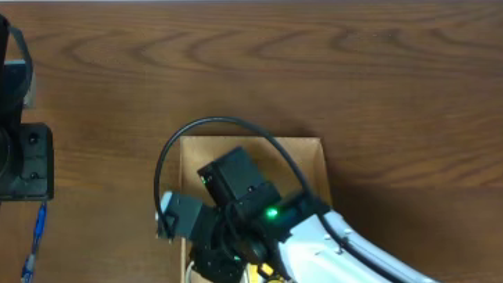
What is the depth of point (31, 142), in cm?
56.3
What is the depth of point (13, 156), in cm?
53.9
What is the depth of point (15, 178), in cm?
56.1
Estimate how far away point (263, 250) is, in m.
0.617
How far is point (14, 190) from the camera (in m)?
0.561
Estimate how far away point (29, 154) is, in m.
0.562
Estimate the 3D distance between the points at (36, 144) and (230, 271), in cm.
31.7
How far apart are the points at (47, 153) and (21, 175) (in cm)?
3.1
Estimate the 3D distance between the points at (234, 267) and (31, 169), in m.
0.317
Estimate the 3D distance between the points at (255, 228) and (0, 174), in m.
0.246
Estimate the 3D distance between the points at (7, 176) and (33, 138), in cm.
4.5
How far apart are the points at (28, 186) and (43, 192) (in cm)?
1.5
